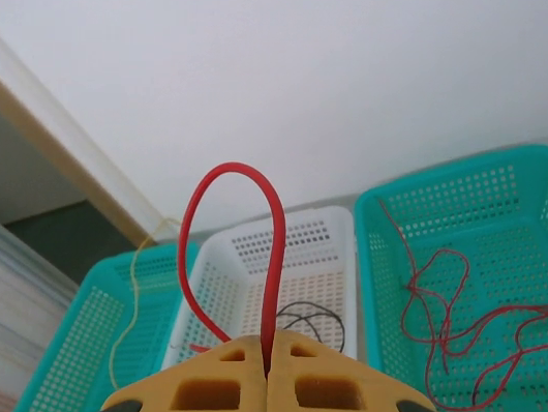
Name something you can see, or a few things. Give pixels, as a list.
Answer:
- red cable [275, 271]

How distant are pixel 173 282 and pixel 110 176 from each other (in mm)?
233

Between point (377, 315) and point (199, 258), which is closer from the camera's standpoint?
point (377, 315)

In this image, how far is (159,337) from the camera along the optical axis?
728 millimetres

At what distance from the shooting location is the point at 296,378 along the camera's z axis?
71 mm

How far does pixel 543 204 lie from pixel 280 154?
1.233 feet

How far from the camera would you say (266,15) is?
0.501m

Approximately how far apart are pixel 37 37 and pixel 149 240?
448 mm

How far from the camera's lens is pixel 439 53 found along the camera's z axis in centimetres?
50.6

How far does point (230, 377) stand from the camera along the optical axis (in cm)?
7.2

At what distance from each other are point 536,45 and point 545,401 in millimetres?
400

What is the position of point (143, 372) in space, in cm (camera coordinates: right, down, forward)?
(-22.4, 28.4, 69.1)

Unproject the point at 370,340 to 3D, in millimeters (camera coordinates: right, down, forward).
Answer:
(105, 145, 442)

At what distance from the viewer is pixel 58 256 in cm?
270.9

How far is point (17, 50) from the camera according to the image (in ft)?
1.959

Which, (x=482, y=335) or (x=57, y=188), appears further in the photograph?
(x=57, y=188)

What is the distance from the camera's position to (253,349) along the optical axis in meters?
0.083

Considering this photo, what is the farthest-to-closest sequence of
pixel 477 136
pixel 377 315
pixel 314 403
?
1. pixel 477 136
2. pixel 377 315
3. pixel 314 403
